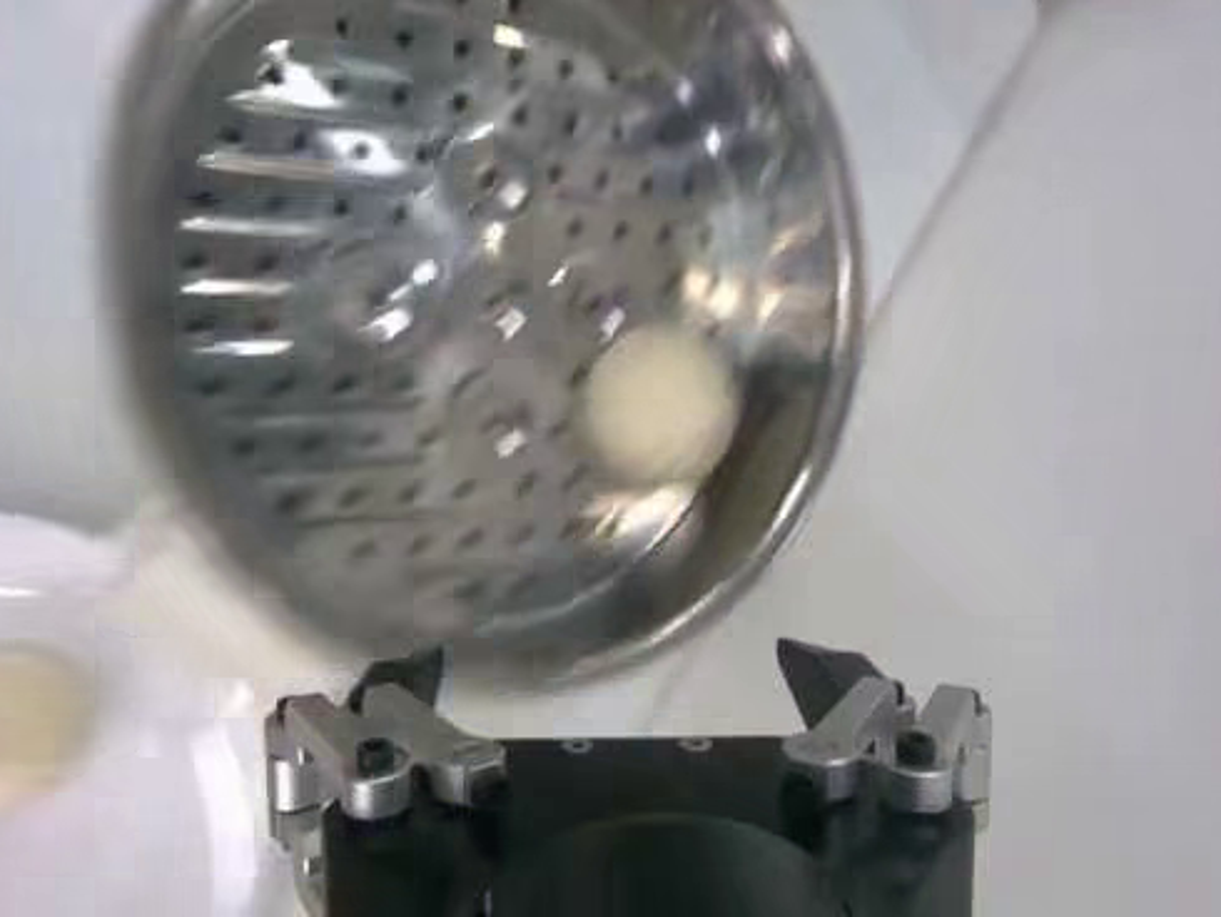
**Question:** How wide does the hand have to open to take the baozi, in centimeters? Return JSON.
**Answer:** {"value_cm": 6.8}

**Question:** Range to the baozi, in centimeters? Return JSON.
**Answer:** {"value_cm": 35.4}

